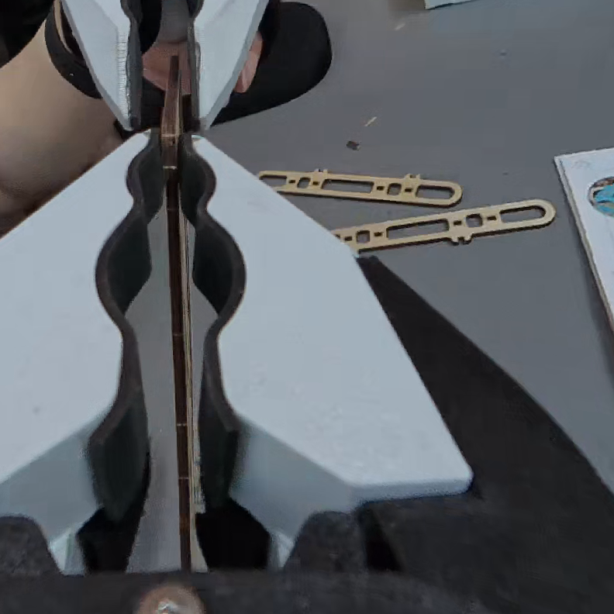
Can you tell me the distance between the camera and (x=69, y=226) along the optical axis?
95 mm

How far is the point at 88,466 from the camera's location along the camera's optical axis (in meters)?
0.07

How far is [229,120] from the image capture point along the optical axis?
1.504 feet

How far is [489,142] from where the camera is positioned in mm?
379

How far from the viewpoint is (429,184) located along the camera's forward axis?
0.37 metres

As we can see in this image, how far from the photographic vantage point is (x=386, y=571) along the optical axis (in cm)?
6.7

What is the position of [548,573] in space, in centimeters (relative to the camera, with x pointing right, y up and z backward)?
(2.1, -2.2, -6.8)

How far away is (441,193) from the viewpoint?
368mm

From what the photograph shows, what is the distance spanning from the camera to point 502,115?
388 millimetres

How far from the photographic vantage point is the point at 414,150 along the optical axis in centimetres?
39.1
